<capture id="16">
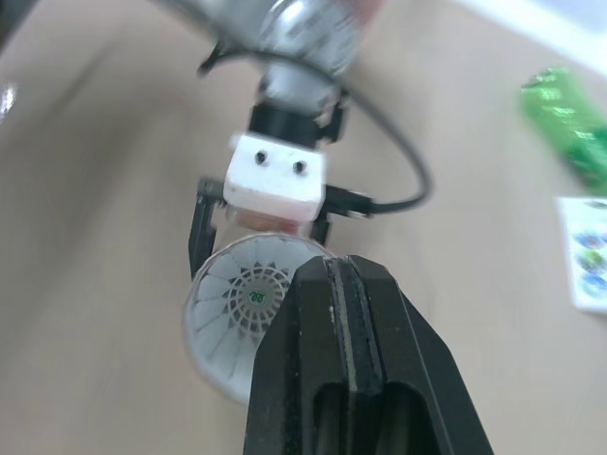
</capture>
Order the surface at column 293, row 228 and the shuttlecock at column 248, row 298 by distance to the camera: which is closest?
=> The shuttlecock at column 248, row 298
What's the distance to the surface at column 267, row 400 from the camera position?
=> Approx. 0.06 meters
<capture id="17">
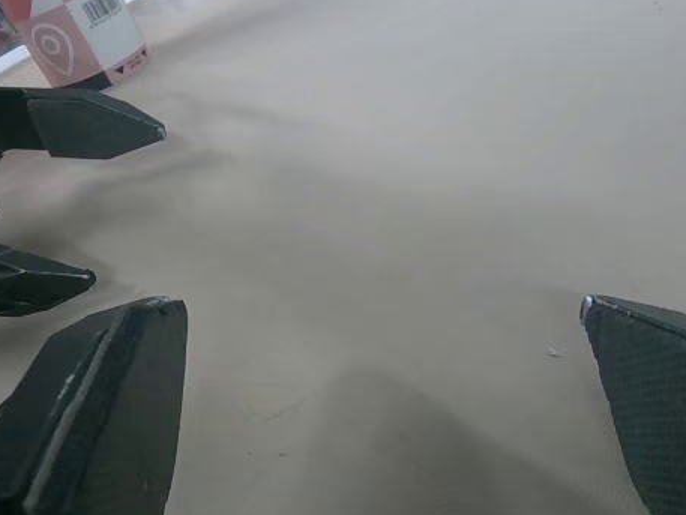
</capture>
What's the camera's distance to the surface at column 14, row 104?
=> Approx. 0.22 meters
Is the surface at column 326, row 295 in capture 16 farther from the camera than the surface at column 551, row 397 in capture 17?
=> No
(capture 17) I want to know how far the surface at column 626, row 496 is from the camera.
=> Approx. 0.08 meters
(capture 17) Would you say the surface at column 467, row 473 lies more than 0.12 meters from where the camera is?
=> No
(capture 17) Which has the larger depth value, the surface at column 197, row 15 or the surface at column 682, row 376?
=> The surface at column 197, row 15
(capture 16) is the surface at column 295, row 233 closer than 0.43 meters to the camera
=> Yes
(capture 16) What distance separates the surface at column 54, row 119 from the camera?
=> Approx. 0.29 meters
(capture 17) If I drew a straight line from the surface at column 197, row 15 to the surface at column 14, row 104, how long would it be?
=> Approx. 0.22 meters
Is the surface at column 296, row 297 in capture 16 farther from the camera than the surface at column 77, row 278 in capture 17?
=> No
